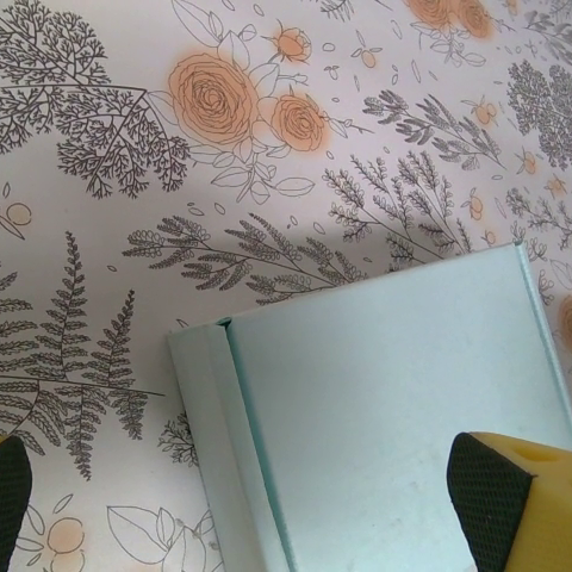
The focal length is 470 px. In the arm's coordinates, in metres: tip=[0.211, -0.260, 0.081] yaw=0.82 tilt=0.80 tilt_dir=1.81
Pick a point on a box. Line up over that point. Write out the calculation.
Box: pixel (392, 405)
Going straight down, the gripper lands at: (135, 427)
Error right in the image ≈ 0.072 m
Error up in the image ≈ 0.005 m
Image right, in the arm's axes = (cos(yaw), sin(yaw)) = (cos(0.82), sin(0.82)) = (0.682, 0.731)
Image up, in the arm's axes = (-sin(yaw), cos(yaw)) = (-0.731, 0.682)
Move = error right × image right + error up × image up = 0.072 × (0.682, 0.731) + 0.005 × (-0.731, 0.682) = (0.045, 0.056) m
New position = tip + move = (0.211, -0.260) + (0.045, 0.056) = (0.256, -0.204) m
Length of the move = √(0.045² + 0.056²) = 0.072 m
Lined up to begin with (within 0.02 m)? 0.072 ≥ 0.02, so no
